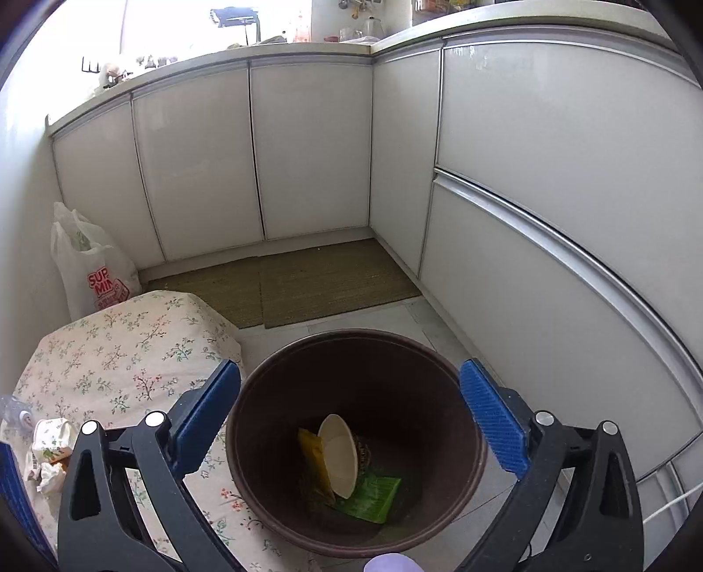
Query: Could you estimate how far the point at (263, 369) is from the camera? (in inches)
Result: 11.1 inches.
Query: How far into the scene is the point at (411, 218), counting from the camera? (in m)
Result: 0.724 metres.
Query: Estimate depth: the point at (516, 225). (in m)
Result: 0.382 metres.
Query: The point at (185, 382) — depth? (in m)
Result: 0.287 metres.
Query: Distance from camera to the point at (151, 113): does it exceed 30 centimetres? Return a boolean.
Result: True
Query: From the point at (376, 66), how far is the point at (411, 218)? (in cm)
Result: 54.0 centimetres.
